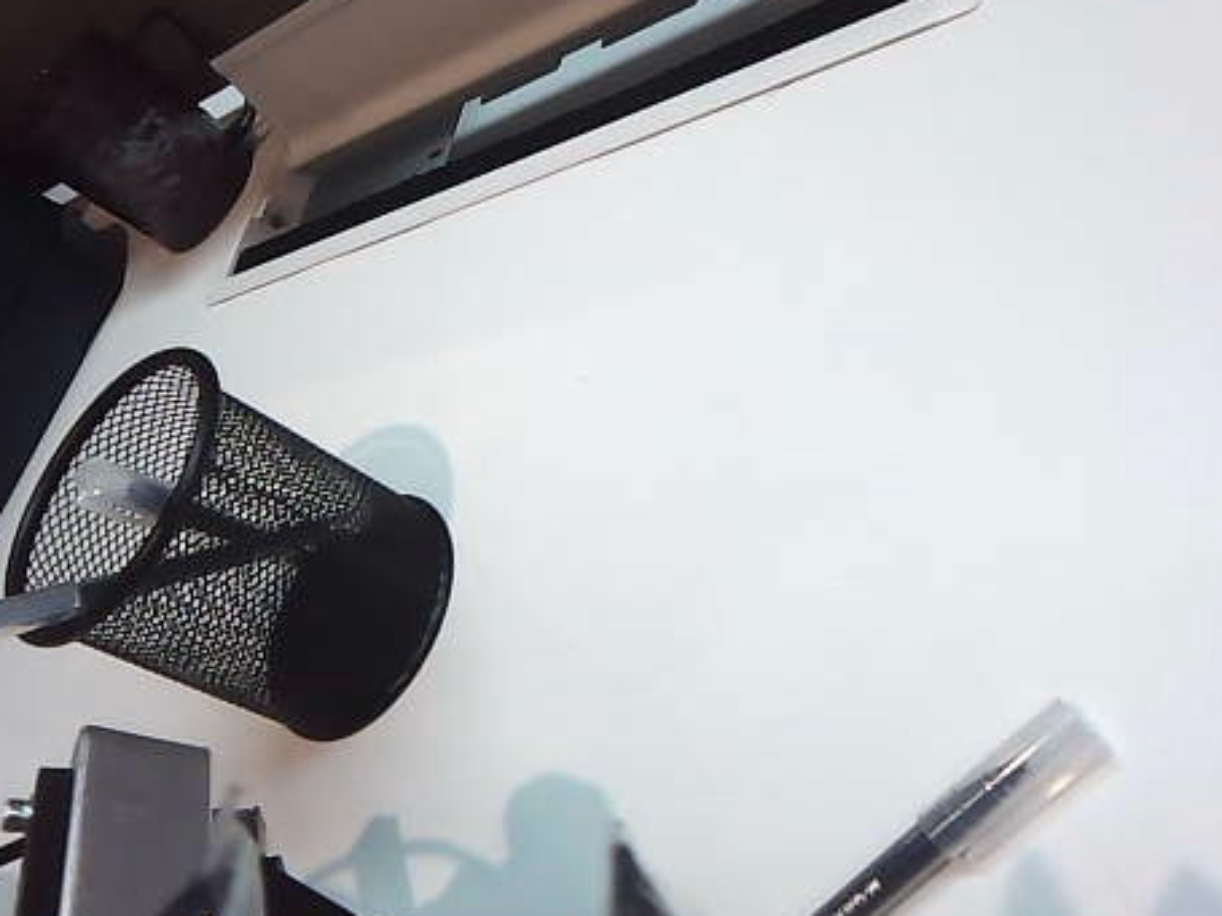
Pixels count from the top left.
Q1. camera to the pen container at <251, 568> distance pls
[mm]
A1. 337

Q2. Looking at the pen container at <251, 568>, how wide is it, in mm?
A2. 79

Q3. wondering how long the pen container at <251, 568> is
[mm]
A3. 128

